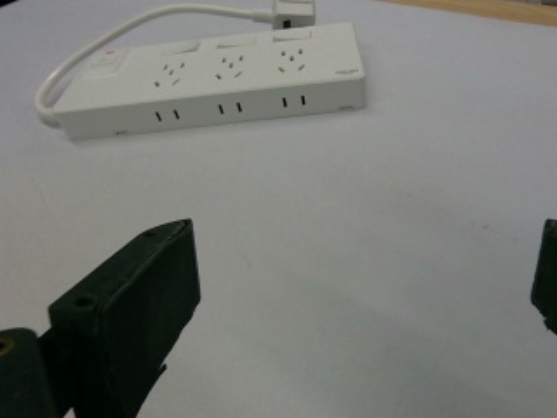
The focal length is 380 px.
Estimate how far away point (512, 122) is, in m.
0.239
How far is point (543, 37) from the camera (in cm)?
30.5
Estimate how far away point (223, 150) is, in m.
0.246
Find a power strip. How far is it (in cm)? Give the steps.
Pixel: (281, 74)
Edge pixels: (60, 98), (361, 64)
Span in pixels = sqrt((361 - 60)^2 + (98 - 64)^2) = 303 px
True span ≈ 21.2 cm
Depth = focal length * true span / span in pixels = 380 * 21.2 / 303 = 26.6 cm
